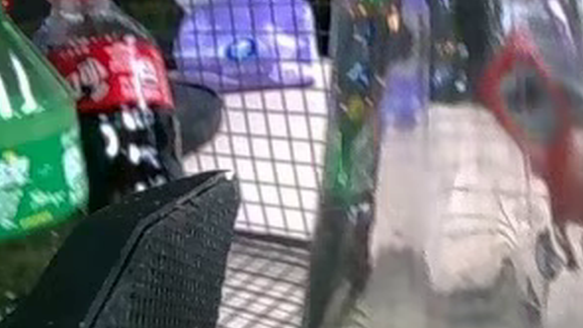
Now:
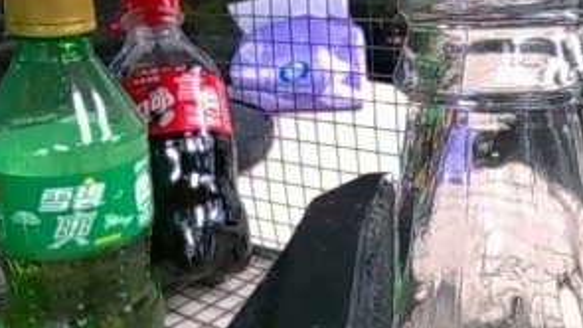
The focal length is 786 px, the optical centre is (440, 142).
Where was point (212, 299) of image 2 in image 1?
hidden
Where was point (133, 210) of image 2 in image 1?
[63, 187]
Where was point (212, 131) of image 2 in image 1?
[151, 104]
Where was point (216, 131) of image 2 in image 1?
[155, 104]
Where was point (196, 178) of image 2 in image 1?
[136, 153]
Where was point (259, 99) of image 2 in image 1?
[204, 79]
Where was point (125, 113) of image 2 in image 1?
[47, 81]
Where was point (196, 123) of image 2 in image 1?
[133, 95]
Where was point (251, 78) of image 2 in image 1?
[194, 58]
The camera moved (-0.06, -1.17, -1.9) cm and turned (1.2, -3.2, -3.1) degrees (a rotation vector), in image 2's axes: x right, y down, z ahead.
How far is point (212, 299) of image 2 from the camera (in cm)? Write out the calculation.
Same point in image 1: hidden, so can't triangulate
Estimated depth ≈ 39.6 cm
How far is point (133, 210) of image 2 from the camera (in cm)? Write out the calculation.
Same point in image 1: (63, 187)
Lens distortion: small
With the camera's turn undone = (63, 187) rotated by (-1.2, 3.2, 3.1) degrees = (113, 183)
Parallax in y = 183 - 210 = -27 px
Pixels from centre = 183 - 142 = 41 px
Depth = (focal length · move down - pixels from centre · move ahead) / parallax = (786 · (-1.17) - 41 · (-1.9)) / (-27) = (-919.62 - (-77.9)) / (-27) = -841.72 / (-27) = 31.2 cm
